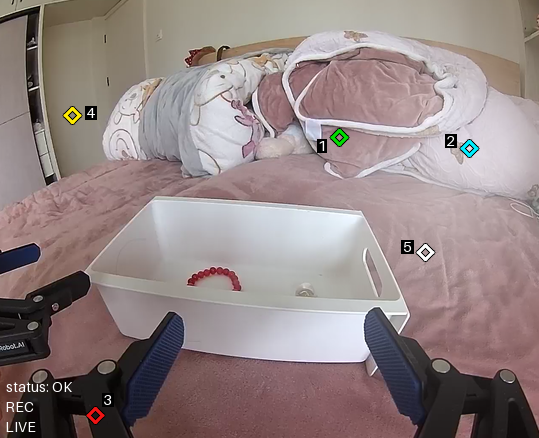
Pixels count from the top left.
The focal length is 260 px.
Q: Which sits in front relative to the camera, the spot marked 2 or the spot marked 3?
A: spot marked 3
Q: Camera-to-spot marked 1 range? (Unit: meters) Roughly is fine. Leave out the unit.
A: 0.67
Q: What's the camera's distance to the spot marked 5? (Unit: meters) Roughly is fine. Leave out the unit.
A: 0.38
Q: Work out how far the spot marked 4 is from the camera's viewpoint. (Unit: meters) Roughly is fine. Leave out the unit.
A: 1.99
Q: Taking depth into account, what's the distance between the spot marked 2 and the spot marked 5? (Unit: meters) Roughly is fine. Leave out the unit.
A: 0.39
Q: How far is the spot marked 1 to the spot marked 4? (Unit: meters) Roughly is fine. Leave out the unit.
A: 2.74
